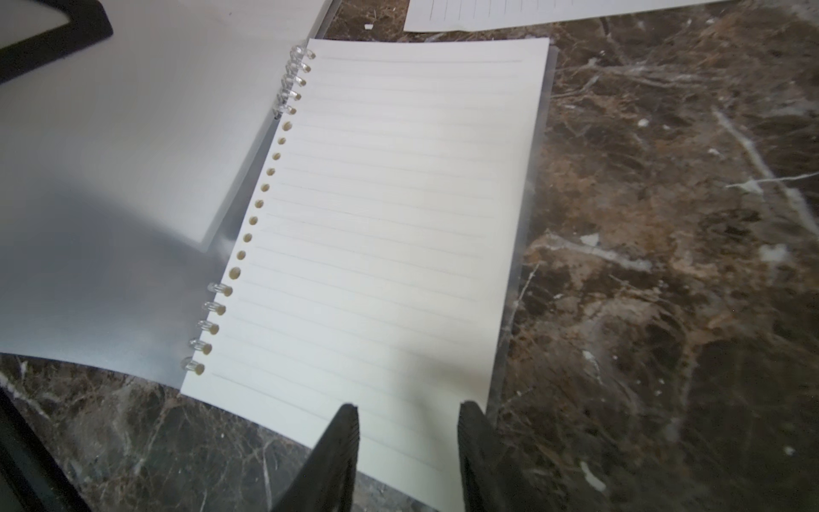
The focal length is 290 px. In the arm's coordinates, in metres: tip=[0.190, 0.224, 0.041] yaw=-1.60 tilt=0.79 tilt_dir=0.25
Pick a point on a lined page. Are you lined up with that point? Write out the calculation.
Lined page: at (465, 18)
Spot straight below the gripper: (428, 401)
Offset right in the picture ≈ 0.024 m
Offset up in the picture ≈ 0.197 m
Picture right, in the arm's axes = (cos(yaw), sin(yaw)) = (cos(-1.60), sin(-1.60)) = (-0.029, -1.000)
Picture up, in the arm's axes = (-sin(yaw), cos(yaw)) = (1.000, -0.029)
Move = offset right × picture right + offset up × picture up = 0.024 × (-0.029, -1.000) + 0.197 × (1.000, -0.029) = (0.196, -0.030) m
New position = tip + move = (0.190, 0.224) + (0.196, -0.030) = (0.386, 0.194) m
Length of the move = √(0.196² + (-0.030)²) = 0.198 m
Lined up (within 0.02 m)? 0.198 ≥ 0.02, so no
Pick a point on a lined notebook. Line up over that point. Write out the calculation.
Lined notebook: at (368, 269)
Spot straight below the gripper: (428, 401)
Offset right in the picture ≈ -0.030 m
Offset up in the picture ≈ 0.055 m
Picture right, in the arm's axes = (cos(yaw), sin(yaw)) = (cos(-1.60), sin(-1.60)) = (-0.029, -1.000)
Picture up, in the arm's axes = (-sin(yaw), cos(yaw)) = (1.000, -0.029)
Move = offset right × picture right + offset up × picture up = -0.030 × (-0.029, -1.000) + 0.055 × (1.000, -0.029) = (0.056, 0.028) m
New position = tip + move = (0.190, 0.224) + (0.056, 0.028) = (0.246, 0.252) m
Length of the move = √(0.056² + 0.028²) = 0.063 m
Already lined up (within 0.02 m)? 0.063 ≥ 0.02, so no
